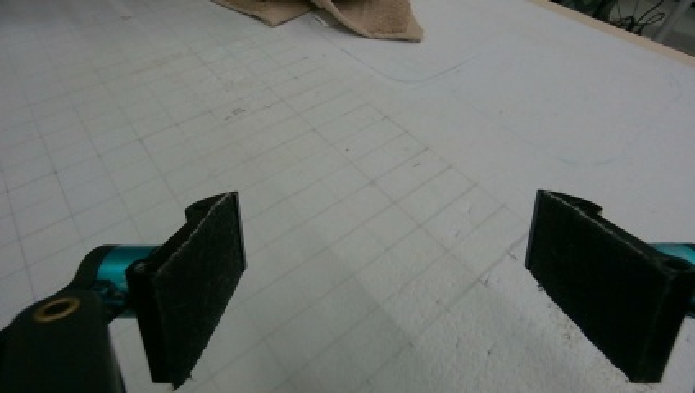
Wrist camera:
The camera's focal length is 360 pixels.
farther one between the surface at (590, 370) and the surface at (582, 231): The surface at (590, 370).
depth at the surface at (92, 25): 319mm.
the surface at (582, 231) to the surface at (590, 370) straight line: 101mm.
the surface at (92, 25)–the surface at (605, 305) distance: 415mm.
the surface at (574, 90) depth from viewpoint: 278mm.
which nearer the surface at (372, 184) vs the surface at (605, 305): The surface at (605, 305).
